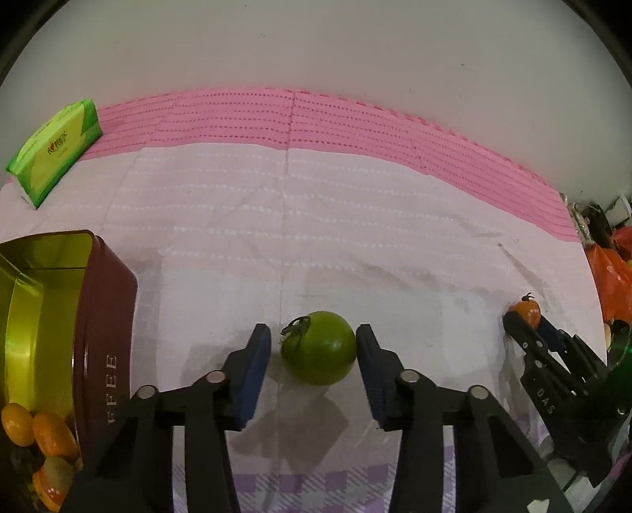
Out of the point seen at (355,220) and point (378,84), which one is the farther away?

point (378,84)

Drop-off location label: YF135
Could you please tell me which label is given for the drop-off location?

YF135

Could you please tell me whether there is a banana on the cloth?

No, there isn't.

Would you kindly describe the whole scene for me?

A black gripper reaches over a pale cloth with a pink striped border, with a round green fruit that looks like a tomato between its jaws. On the left are a green packet and a dark brown container with a yellowish inside holding small orange fruits. On the right, another black gripper is next to a small orange fruit, with some clutter behind it.

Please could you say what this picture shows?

It shows a black gripper with its jaws on either side of a green, tomato-like fruit on a pink and white cloth.

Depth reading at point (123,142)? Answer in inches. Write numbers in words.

seven inches

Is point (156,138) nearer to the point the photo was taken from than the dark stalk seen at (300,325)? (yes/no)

no

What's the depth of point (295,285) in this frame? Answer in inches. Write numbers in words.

six inches

